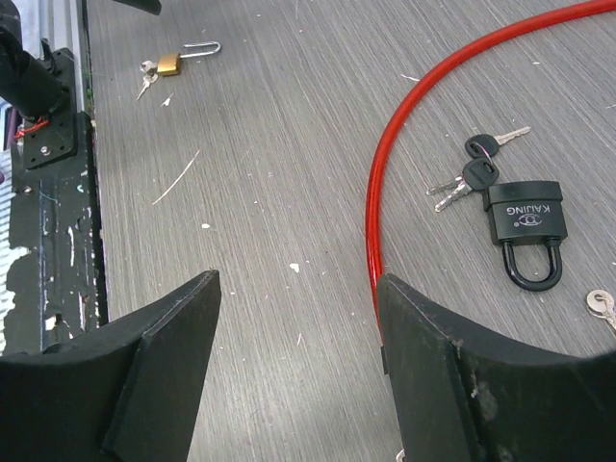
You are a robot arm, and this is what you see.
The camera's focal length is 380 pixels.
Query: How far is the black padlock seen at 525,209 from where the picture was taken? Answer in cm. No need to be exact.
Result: 30 centimeters.
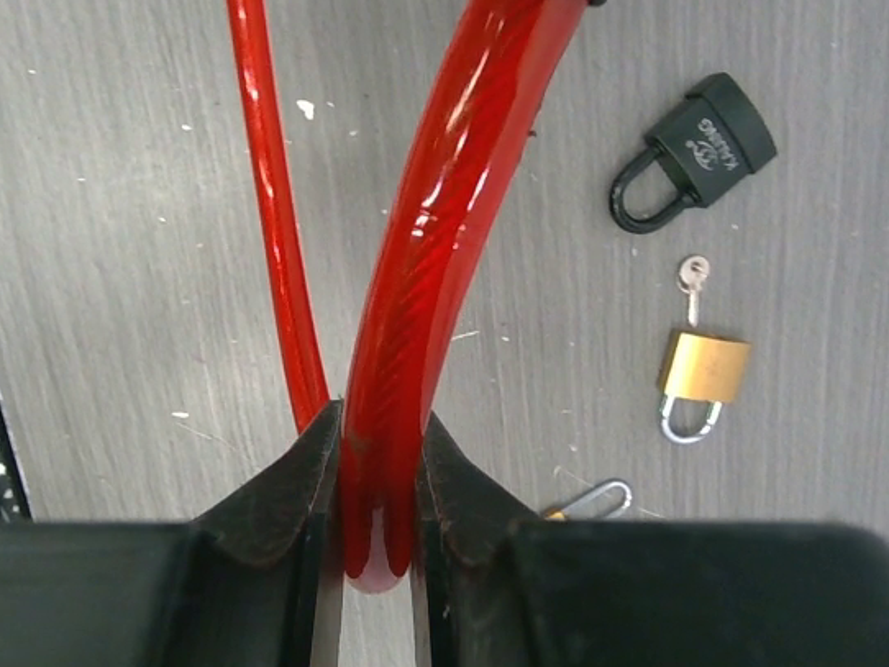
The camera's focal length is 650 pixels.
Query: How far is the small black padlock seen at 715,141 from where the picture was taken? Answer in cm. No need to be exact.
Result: 34 centimeters.
